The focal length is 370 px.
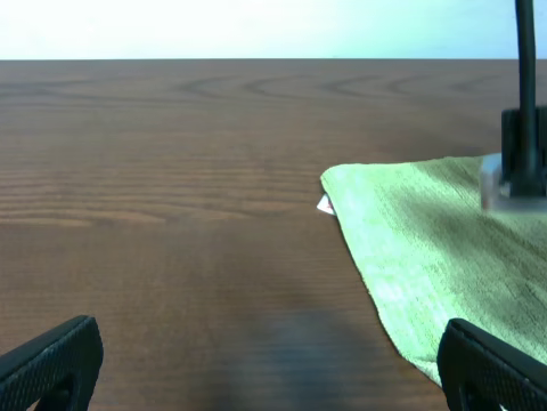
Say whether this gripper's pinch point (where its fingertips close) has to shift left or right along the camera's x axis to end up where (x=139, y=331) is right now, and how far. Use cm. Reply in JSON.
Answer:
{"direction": "left", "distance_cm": 8.6}

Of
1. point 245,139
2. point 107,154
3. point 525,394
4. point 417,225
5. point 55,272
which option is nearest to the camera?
point 525,394

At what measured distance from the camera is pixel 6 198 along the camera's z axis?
32.7 centimetres

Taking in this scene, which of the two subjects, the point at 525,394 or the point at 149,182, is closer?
the point at 525,394

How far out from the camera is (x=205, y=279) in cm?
27.7

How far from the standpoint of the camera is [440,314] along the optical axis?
26.5cm

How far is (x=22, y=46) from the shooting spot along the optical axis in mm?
550

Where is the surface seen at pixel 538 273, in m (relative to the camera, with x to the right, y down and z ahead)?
(0.212, 0.054, 0.297)

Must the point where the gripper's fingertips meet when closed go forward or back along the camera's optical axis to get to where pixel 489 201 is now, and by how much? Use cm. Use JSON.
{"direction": "forward", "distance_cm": 10.0}

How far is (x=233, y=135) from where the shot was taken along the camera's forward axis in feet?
1.384

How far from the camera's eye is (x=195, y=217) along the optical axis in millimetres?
324

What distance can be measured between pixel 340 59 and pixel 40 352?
0.610 m

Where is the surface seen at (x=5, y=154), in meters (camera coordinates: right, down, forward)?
(-0.277, -0.052, 0.374)

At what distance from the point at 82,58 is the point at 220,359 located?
1.776 feet

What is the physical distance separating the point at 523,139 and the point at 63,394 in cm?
20.6

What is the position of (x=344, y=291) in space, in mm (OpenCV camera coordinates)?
(53, 64, 276)

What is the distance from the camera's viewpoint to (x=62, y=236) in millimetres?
299

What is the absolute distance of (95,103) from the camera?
0.457 metres

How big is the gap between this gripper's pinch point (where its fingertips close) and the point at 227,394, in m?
0.148

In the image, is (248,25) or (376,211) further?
(248,25)

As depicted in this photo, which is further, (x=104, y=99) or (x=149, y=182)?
(x=104, y=99)

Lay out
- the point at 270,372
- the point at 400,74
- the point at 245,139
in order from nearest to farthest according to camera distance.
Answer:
the point at 270,372, the point at 245,139, the point at 400,74

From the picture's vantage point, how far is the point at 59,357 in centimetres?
7.7

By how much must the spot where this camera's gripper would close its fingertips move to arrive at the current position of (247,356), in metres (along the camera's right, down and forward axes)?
(-0.014, 0.063, 0.140)

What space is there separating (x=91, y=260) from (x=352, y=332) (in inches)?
7.94

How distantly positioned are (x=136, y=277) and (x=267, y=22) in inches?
18.03

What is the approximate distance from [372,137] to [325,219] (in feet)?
0.506
